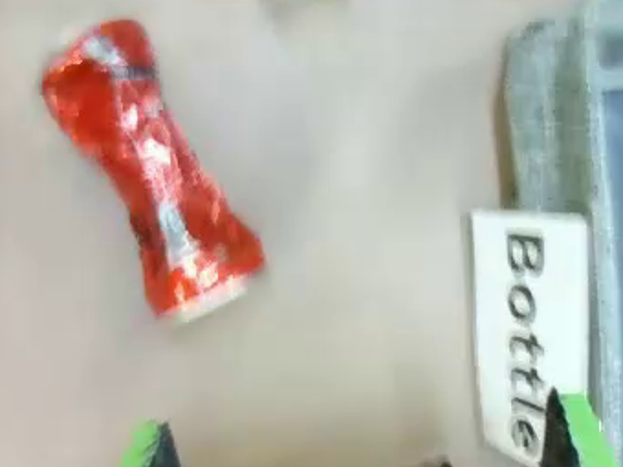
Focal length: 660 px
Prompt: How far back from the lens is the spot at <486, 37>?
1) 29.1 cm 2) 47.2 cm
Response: 1

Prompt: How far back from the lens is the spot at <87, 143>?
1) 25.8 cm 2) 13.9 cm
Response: 1

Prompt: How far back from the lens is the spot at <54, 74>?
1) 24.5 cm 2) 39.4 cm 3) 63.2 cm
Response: 1

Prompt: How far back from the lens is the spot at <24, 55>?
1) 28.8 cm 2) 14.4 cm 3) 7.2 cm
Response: 1

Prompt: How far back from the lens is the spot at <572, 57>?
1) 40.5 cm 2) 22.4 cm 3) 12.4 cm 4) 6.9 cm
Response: 2

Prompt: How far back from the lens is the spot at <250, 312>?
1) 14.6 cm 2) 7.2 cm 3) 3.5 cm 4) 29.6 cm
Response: 4

